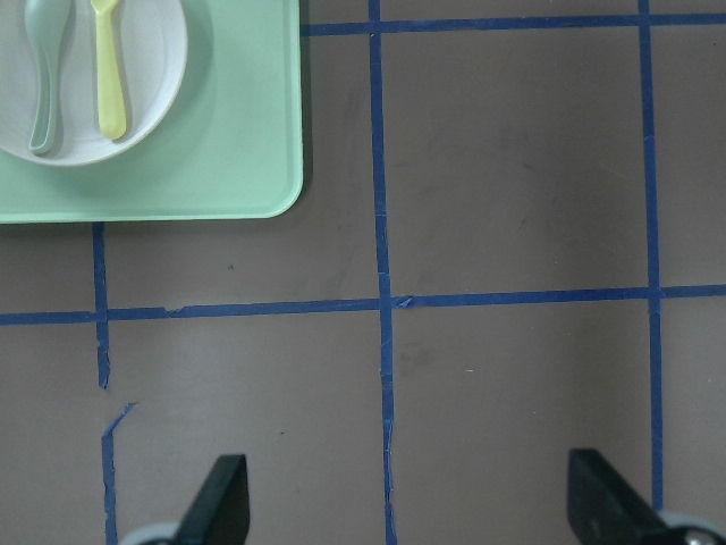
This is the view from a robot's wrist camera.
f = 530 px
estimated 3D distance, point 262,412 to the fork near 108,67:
32.0 cm
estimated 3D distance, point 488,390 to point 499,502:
10.4 cm
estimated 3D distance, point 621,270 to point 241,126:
35.8 cm
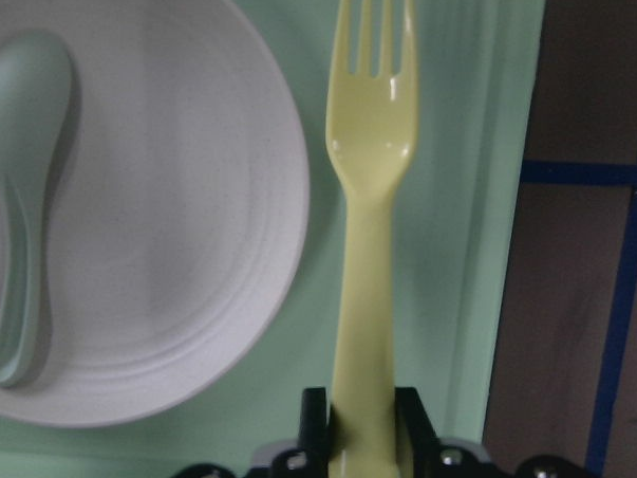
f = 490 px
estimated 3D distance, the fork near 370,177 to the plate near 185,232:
9.8 cm
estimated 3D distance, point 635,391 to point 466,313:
9.7 cm
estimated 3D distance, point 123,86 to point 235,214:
7.2 cm
